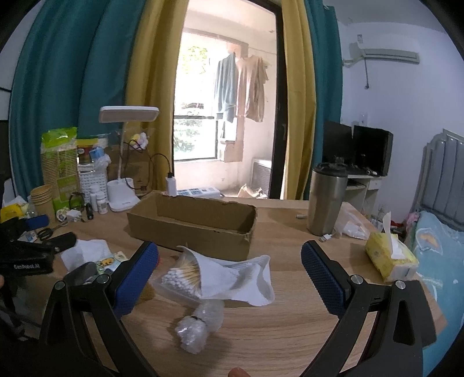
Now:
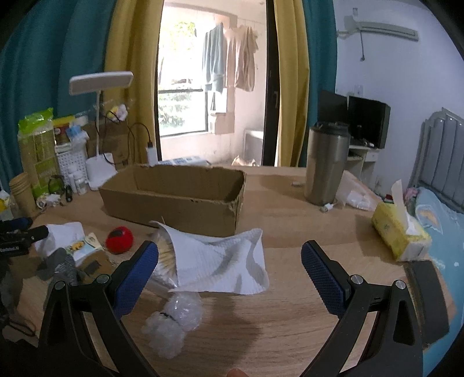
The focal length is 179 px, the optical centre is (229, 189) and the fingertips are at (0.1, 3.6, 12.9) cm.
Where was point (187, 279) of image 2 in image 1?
[209, 293]
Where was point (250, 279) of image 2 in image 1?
[259, 294]
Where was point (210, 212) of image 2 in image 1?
[228, 241]
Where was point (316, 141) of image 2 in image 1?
[317, 181]
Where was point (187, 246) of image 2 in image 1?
[209, 268]
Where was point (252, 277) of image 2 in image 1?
[260, 292]
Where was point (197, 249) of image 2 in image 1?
[217, 270]
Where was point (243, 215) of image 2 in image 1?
[253, 243]
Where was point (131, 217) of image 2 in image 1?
[157, 240]
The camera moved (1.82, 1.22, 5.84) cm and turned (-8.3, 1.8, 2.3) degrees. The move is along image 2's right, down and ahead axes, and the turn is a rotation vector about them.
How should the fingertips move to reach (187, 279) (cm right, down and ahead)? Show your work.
Same point in image 1: (209, 293)
Lens distortion: too large to triangulate
Estimated depth ≈ 18.0 cm
Right of the camera ≈ -4.7 cm
Down from the camera ≈ 10.2 cm
Offset = (right, down, depth) − fingertips = (-4.7, 10.2, 18.0) − (0.1, 3.6, 12.9) = (-4.8, 6.6, 5.1) cm
Between the fingers? no
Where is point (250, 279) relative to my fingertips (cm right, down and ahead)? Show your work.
Same point in image 1: (259, 294)
Lens distortion: too large to triangulate
Estimated depth ≈ 18.6 cm
Right of the camera ≈ 2.4 cm
Down from the camera ≈ 10.3 cm
Offset = (right, down, depth) − fingertips = (2.4, 10.3, 18.6) − (0.1, 3.6, 12.9) = (2.3, 6.7, 5.7) cm
Between the fingers? no
